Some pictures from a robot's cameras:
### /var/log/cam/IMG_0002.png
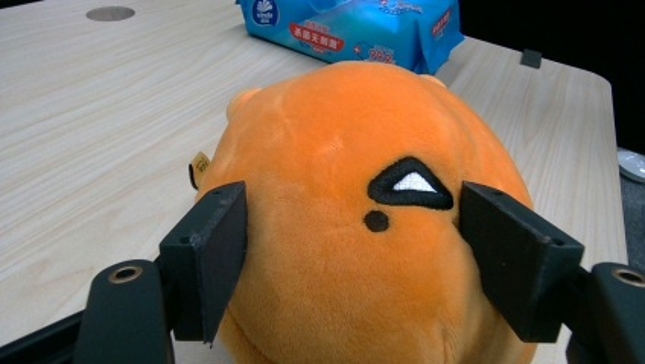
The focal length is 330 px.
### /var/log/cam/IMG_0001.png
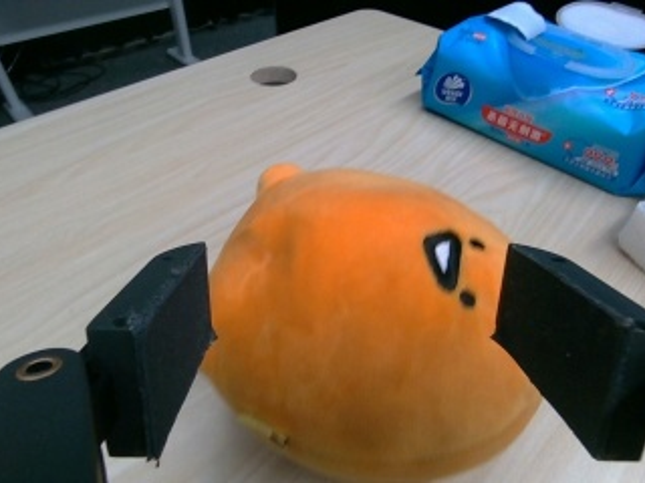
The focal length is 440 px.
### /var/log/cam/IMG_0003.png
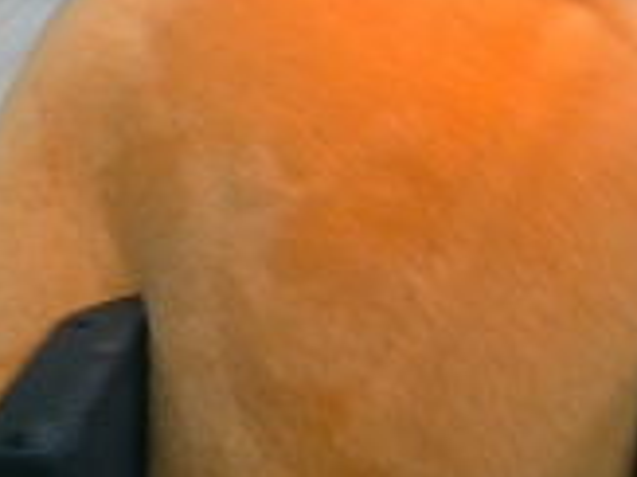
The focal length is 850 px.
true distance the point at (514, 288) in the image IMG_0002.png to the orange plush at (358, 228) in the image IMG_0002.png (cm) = 4
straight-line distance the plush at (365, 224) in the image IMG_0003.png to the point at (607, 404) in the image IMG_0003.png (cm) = 3
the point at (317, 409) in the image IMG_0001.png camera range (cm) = 13
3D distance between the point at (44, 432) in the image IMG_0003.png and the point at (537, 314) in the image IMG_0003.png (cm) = 4
